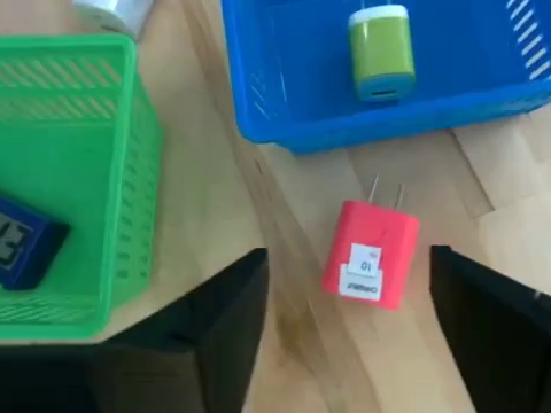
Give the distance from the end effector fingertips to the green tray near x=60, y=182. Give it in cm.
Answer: Looks like 17.2 cm.
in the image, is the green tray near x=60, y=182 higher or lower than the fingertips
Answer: The green tray near x=60, y=182 is higher in the image.
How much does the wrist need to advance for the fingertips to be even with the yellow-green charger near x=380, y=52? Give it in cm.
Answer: 8.6 cm.
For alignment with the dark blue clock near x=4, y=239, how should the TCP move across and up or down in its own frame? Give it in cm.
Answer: It's 16.2 cm left and 2.2 cm down.
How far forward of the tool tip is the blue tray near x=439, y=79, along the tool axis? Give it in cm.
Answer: That'd be 11.2 cm.
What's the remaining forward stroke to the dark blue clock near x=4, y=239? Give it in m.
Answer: 0.062 m or so.
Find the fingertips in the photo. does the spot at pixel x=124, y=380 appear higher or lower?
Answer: In the photo, the spot at pixel x=124, y=380 appears lower than the fingertips.
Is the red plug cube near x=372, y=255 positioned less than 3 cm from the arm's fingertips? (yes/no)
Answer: no
